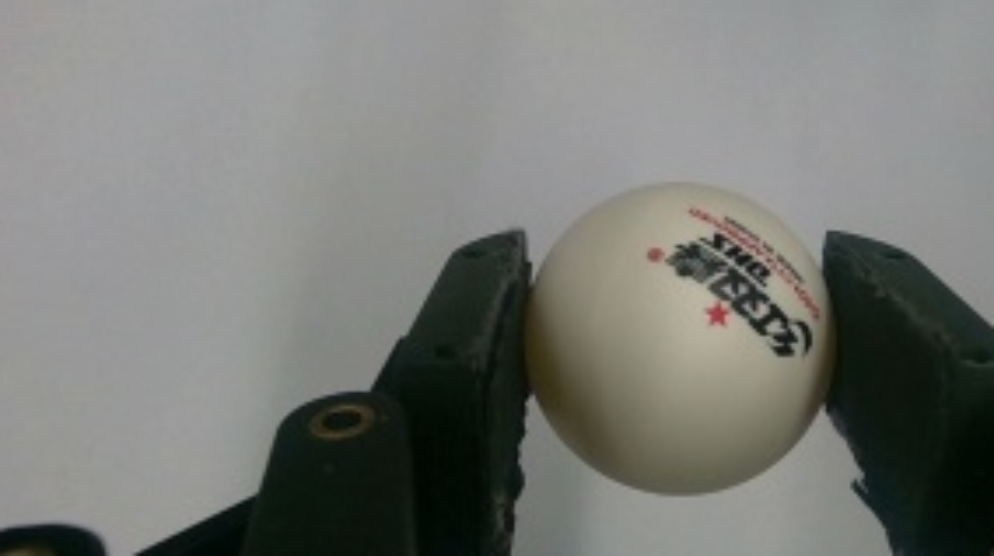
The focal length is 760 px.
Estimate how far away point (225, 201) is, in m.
0.273
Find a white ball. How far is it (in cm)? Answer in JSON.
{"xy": [677, 305], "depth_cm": 7.1}
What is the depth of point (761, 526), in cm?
22.2
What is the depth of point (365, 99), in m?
0.278
